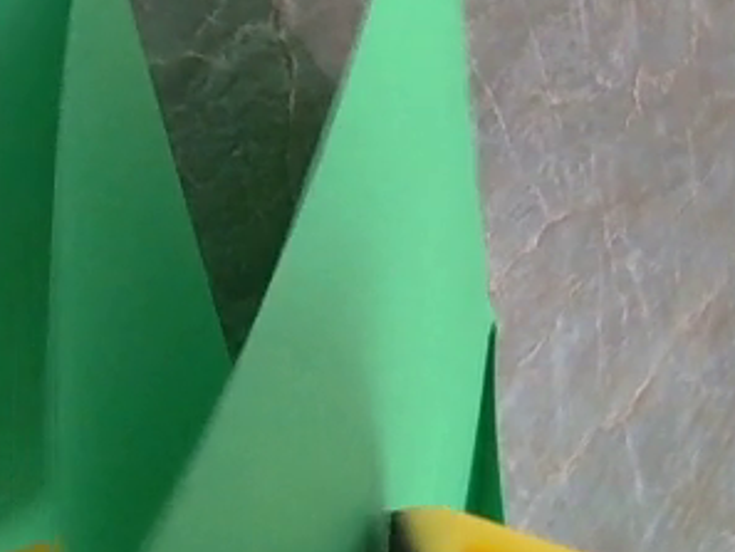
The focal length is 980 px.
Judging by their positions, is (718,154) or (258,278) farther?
(718,154)

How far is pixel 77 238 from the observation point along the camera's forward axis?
10.0 centimetres

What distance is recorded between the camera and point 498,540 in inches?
3.35

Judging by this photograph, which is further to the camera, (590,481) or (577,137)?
(590,481)

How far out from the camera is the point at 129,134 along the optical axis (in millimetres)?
106

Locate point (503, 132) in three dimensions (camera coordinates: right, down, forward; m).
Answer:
(0.023, -0.025, 0.170)

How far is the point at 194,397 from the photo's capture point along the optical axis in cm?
11.0

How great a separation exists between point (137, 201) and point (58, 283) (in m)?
0.014

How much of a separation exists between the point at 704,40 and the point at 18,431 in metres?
0.193

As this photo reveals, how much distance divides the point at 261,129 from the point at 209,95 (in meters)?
0.010

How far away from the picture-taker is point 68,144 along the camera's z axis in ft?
0.322

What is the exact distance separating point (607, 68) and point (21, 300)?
13.7 centimetres

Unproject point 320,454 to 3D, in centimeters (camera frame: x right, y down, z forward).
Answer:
(-0.4, 1.5, 8.7)

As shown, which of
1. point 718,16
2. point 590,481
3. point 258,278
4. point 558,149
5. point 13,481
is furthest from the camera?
point 718,16

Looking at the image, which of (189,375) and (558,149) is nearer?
(189,375)

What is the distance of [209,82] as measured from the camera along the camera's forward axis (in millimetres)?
115

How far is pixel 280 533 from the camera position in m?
0.080

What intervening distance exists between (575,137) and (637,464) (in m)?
0.085

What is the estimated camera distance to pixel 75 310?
0.099 metres

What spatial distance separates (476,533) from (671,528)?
0.623ft

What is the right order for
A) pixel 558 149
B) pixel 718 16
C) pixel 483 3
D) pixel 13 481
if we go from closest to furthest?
pixel 13 481 → pixel 483 3 → pixel 558 149 → pixel 718 16

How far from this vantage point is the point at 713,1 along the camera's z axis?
23.7 centimetres

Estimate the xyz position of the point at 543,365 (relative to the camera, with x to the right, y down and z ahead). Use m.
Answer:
(0.033, 0.017, 0.192)
